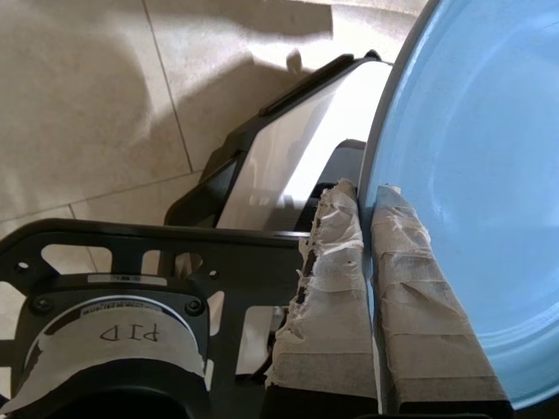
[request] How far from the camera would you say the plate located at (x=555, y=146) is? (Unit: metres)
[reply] Maybe 0.173 m.
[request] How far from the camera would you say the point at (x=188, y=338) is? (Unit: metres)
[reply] Maybe 0.257 m.
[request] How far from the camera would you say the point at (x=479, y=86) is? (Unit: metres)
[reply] Maybe 0.154 m.
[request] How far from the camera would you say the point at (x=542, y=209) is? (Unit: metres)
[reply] Maybe 0.185 m.
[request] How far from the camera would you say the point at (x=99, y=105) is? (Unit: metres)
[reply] Maybe 0.656 m.
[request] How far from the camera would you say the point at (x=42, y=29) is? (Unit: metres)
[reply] Maybe 0.611 m.
